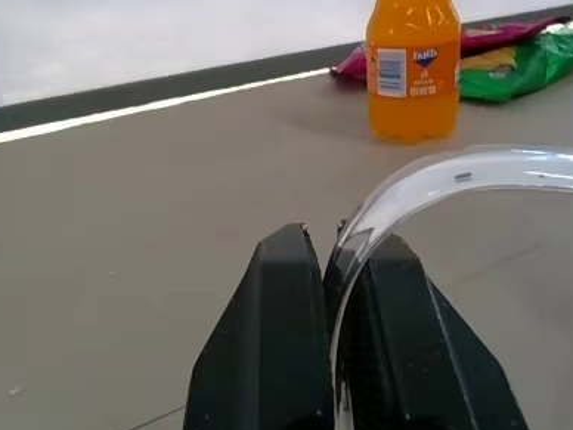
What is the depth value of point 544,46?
512 mm

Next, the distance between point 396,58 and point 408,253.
327 mm

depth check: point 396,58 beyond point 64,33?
No

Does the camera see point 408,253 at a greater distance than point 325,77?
No

